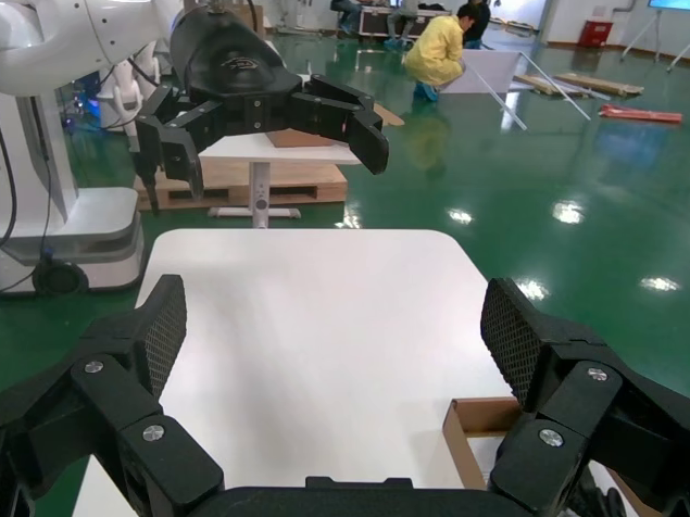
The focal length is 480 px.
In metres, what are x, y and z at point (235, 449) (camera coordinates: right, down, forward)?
(-0.124, 0.214, 0.520)

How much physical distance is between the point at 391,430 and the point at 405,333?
0.554ft

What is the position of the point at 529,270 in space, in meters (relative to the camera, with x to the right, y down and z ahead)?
(0.797, 0.055, 2.124)

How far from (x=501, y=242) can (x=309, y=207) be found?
0.97 m

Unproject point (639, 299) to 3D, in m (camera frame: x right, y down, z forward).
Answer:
(1.174, 0.165, 1.982)

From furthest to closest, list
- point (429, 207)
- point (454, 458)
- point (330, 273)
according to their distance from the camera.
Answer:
1. point (429, 207)
2. point (330, 273)
3. point (454, 458)

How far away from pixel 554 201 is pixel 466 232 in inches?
25.97

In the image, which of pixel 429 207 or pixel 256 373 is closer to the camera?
pixel 256 373

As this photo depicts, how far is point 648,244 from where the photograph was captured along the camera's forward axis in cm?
233.8

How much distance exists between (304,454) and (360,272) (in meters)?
0.36

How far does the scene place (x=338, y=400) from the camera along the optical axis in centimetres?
58.5

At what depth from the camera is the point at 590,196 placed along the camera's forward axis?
2759 millimetres

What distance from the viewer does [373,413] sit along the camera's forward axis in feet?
1.87

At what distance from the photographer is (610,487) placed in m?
0.50

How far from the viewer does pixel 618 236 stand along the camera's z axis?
7.888 feet

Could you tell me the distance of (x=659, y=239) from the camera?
2.39 metres

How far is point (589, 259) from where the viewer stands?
7.286ft

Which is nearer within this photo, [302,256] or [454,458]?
[454,458]

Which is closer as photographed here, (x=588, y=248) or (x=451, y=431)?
(x=451, y=431)

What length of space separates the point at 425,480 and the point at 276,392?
202 millimetres

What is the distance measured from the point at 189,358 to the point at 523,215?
88.38 inches

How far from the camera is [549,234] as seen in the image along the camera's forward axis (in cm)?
239.1

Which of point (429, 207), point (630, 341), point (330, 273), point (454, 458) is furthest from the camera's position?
point (429, 207)
